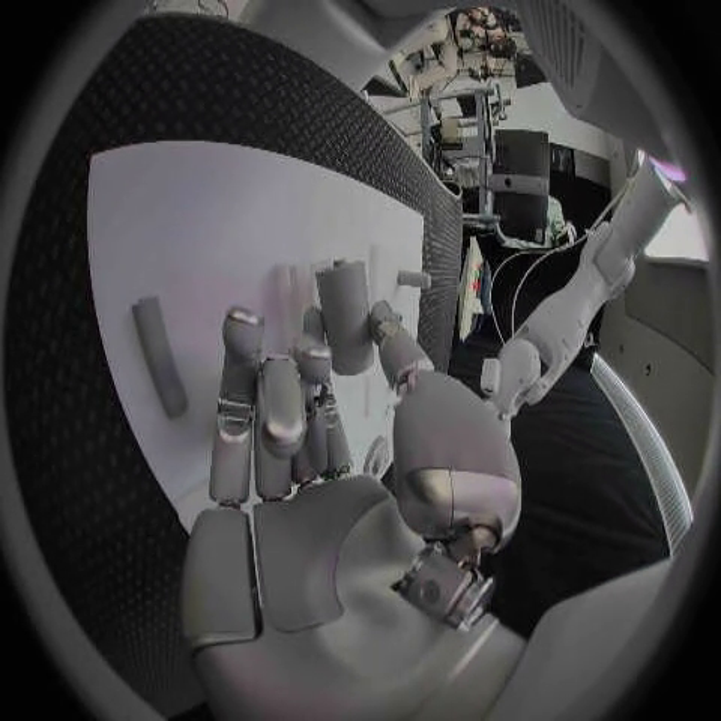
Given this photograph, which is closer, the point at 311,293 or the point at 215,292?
the point at 215,292

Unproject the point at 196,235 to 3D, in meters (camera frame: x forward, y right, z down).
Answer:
(0.082, -0.088, -0.055)

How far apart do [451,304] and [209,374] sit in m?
0.611

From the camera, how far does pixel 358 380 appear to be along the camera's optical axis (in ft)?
0.762

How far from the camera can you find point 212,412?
11.1 cm

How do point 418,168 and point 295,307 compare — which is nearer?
point 295,307

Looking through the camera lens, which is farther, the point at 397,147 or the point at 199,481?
the point at 397,147

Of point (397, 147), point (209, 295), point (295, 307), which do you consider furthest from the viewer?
point (397, 147)

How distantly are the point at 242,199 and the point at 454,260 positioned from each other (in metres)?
0.568

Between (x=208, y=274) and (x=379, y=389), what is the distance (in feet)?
0.757

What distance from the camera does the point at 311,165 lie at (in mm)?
128

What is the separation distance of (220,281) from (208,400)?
0.060 metres

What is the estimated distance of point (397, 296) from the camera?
0.877ft

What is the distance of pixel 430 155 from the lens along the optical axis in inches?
34.28

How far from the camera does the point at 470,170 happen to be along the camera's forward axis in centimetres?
125.2

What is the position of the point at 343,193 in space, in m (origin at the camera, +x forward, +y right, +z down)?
(0.158, -0.011, -0.120)

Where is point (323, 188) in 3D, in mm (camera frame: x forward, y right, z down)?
(142, -26, -112)

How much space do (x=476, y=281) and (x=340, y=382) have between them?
60.76 inches

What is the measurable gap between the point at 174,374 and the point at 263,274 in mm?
76

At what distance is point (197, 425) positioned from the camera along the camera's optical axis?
0.337 ft

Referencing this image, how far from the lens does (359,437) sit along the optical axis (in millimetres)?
264

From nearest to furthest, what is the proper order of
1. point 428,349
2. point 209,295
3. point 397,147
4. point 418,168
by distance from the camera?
1. point 209,295
2. point 397,147
3. point 418,168
4. point 428,349

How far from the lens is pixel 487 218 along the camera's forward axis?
0.844 metres
